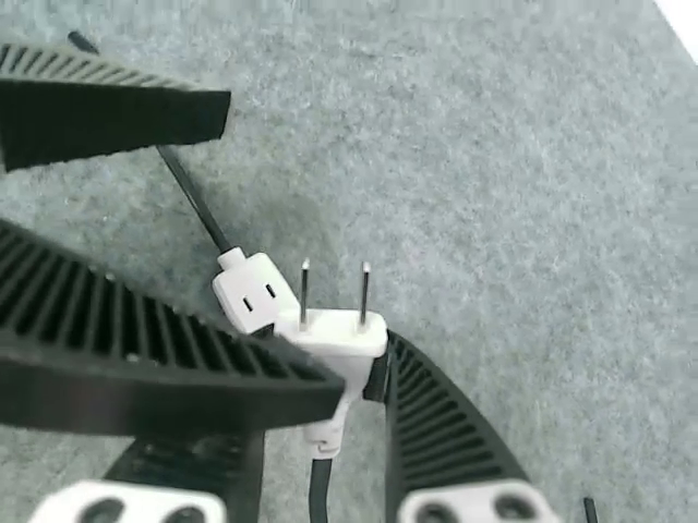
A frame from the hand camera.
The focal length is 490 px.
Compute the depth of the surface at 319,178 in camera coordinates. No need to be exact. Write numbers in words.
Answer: twenty-six centimetres
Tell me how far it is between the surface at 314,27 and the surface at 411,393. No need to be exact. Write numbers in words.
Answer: twenty-four centimetres
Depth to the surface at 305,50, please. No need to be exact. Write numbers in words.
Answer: twenty-seven centimetres
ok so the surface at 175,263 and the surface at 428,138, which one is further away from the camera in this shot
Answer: the surface at 428,138
